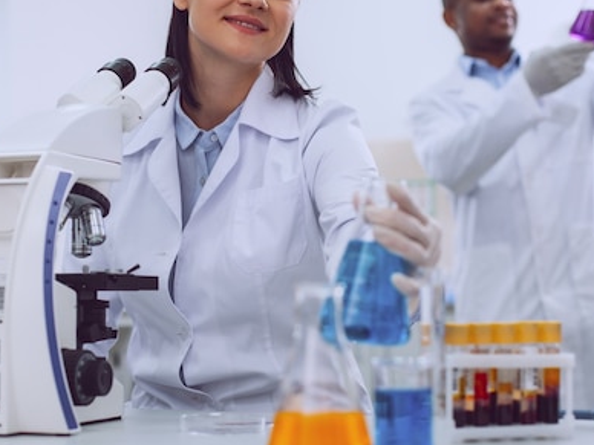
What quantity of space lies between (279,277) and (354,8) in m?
3.47

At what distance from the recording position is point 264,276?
178 centimetres

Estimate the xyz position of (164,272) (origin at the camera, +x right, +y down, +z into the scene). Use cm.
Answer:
(-21, 8, 177)

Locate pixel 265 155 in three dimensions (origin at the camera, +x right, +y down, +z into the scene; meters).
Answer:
(-0.05, -0.11, 1.86)

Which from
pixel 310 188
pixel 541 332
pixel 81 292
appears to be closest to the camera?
pixel 541 332

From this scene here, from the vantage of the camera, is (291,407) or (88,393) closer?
(291,407)

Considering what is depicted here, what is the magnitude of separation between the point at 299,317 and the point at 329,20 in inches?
167

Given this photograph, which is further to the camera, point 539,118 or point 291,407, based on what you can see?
point 539,118

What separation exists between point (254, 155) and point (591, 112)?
5.60 feet

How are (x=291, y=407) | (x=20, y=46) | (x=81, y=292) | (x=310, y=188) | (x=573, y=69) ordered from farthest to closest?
(x=20, y=46) > (x=573, y=69) > (x=310, y=188) > (x=81, y=292) > (x=291, y=407)

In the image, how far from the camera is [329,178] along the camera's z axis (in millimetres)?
1743

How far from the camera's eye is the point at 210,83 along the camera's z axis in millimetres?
2014

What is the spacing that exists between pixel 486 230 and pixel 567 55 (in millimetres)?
563

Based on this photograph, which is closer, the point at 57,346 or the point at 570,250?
the point at 57,346

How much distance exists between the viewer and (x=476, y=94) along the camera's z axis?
3372mm

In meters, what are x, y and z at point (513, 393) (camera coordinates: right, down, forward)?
(0.23, 0.18, 1.22)

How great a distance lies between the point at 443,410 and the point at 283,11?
35.2 inches

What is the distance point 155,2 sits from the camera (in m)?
5.34

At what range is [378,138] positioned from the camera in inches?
186

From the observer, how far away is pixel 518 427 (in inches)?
47.9

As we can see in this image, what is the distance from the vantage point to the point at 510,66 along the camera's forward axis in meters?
3.47

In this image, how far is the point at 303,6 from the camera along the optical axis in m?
5.19

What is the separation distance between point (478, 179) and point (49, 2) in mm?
2138
